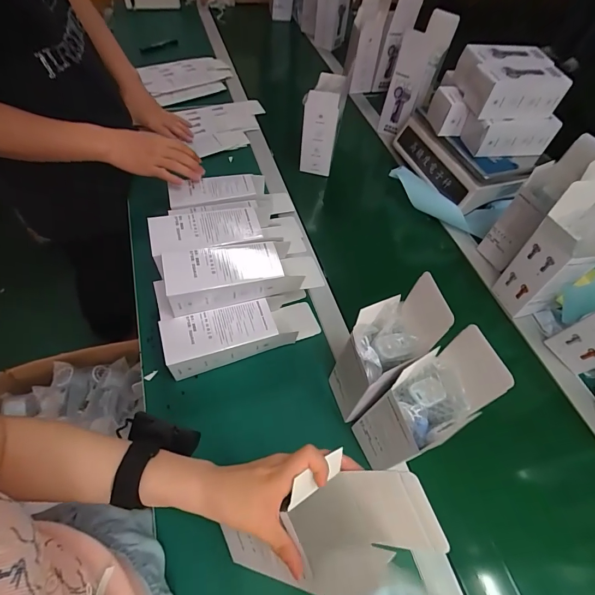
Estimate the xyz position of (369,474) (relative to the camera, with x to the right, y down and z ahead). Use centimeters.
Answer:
(6.5, 15.8, 32.8)

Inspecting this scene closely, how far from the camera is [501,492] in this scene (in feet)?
2.533

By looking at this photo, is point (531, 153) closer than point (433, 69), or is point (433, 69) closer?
point (531, 153)

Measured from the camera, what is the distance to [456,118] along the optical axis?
0.749m

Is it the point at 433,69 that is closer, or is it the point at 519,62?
the point at 519,62

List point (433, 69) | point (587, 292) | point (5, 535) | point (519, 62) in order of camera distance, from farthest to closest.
point (433, 69) > point (519, 62) > point (587, 292) > point (5, 535)

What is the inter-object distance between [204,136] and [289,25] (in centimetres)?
75.0

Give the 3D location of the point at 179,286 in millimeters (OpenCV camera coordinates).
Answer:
(-156, -14, 485)

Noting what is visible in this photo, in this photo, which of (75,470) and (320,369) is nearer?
(75,470)

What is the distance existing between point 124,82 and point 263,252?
0.591m

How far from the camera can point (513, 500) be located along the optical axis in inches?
29.69

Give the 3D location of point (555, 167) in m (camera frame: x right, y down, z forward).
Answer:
(0.443, -0.223, 0.631)

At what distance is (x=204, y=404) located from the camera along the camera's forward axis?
54.8 centimetres

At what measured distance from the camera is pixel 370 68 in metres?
1.058

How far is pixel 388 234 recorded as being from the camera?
997 millimetres

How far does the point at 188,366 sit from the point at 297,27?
1.319 metres

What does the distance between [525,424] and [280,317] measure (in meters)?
0.529

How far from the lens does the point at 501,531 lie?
2.538 feet

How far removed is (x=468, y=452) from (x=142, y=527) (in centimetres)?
69.8

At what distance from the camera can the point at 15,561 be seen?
190 millimetres

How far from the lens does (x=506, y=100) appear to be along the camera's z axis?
677 mm

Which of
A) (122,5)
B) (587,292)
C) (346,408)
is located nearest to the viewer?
(346,408)

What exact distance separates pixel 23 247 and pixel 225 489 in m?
1.836
